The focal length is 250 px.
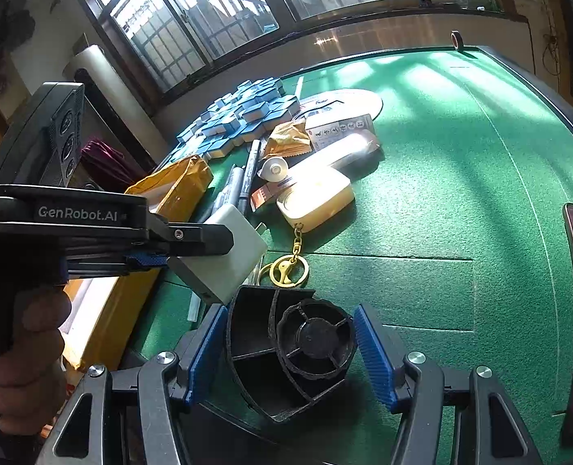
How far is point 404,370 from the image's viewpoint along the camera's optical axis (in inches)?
2.58

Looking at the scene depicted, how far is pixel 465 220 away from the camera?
149 millimetres

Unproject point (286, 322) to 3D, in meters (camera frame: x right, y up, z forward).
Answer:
(0.000, -0.041, 0.108)

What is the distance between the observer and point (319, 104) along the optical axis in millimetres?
394

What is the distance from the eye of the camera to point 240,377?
88 millimetres

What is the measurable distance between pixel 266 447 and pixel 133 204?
14.6cm

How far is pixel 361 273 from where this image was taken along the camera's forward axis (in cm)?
16.2

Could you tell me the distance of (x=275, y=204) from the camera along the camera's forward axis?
0.25 metres

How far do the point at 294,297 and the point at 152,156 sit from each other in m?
1.96

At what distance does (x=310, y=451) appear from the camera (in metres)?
0.10

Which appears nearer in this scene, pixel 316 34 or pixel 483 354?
pixel 483 354

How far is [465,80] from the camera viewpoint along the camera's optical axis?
11.17 inches

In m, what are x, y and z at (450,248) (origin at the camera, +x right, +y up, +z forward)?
(0.110, -0.009, 0.142)

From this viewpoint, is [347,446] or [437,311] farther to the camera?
[437,311]

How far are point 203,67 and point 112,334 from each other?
6.065 feet

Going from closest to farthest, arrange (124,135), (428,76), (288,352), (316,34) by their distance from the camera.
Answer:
(288,352) < (428,76) < (316,34) < (124,135)

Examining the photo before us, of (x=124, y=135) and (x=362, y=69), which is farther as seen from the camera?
(x=124, y=135)

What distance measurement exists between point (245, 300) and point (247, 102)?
49.5 centimetres

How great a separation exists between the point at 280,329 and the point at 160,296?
195mm

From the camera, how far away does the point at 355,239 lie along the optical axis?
183 millimetres

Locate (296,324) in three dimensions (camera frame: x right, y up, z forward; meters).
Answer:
(0.005, -0.043, 0.111)

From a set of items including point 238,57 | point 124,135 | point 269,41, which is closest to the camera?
point 269,41

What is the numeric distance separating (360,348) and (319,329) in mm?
21
